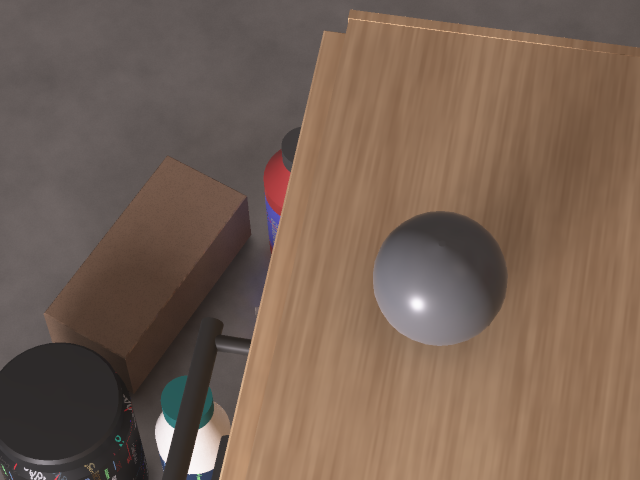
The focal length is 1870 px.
please estimate depth for the spot at pixel <532, 102>
Options: 87 cm | 24 cm | 46 cm
87 cm
Estimate the camera's range to the spot at pixel <168, 327>.
Options: 35 cm | 124 cm | 65 cm
124 cm
Can you tell how far the jar at <67, 418> is from the camera?
Options: 336 cm | 109 cm | 62 cm | 192 cm
109 cm
Let me know the depth of the spot at pixel <199, 386>.
Options: 87 cm | 165 cm
87 cm
For this image, determine the depth of the box at <151, 270>.
Options: 76 cm | 123 cm
123 cm
Say the depth of the ball at <440, 278>.
Options: 120 cm | 76 cm
76 cm
